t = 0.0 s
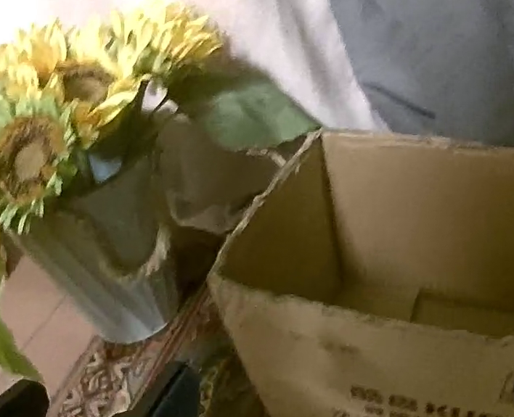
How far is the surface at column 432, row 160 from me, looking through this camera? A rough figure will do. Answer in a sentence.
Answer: The depth of the surface at column 432, row 160 is 26 cm.
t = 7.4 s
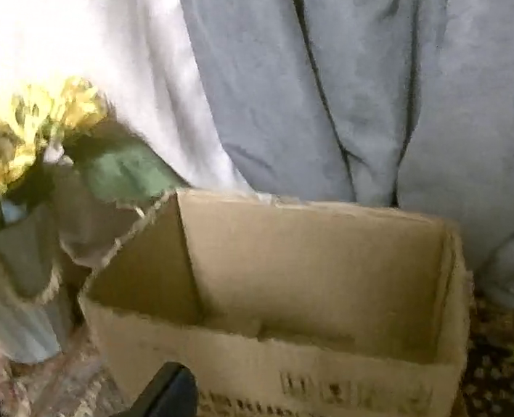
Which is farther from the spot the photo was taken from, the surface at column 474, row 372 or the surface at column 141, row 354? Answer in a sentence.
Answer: Between the surface at column 474, row 372 and the surface at column 141, row 354, the one lying at greater depth is the surface at column 474, row 372.
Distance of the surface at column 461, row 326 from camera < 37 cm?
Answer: yes
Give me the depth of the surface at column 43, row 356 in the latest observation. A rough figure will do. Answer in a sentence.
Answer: Seen from the camera, the surface at column 43, row 356 in the latest observation lies at a depth of 41 cm.
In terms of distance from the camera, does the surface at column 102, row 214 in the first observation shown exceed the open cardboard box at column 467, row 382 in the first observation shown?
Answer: yes
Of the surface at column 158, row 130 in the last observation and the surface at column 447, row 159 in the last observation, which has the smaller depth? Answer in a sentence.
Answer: Of the surface at column 158, row 130 in the last observation and the surface at column 447, row 159 in the last observation, the shallower in depth is the surface at column 447, row 159 in the last observation.
